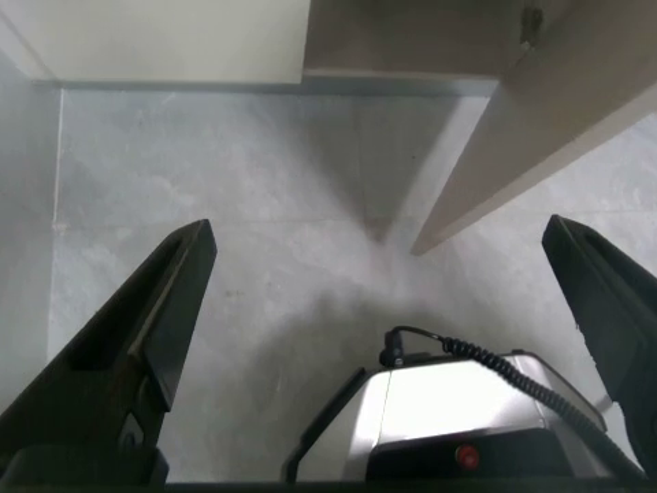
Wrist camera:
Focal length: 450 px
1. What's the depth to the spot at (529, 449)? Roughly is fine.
Approximately 57 cm
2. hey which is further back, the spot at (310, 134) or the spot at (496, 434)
The spot at (310, 134)
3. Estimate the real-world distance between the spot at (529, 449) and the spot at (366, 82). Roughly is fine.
Approximately 69 cm
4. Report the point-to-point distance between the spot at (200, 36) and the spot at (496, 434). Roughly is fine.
Approximately 69 cm
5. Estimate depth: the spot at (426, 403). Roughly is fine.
Approximately 56 cm
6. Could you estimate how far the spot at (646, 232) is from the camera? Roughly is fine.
Approximately 95 cm
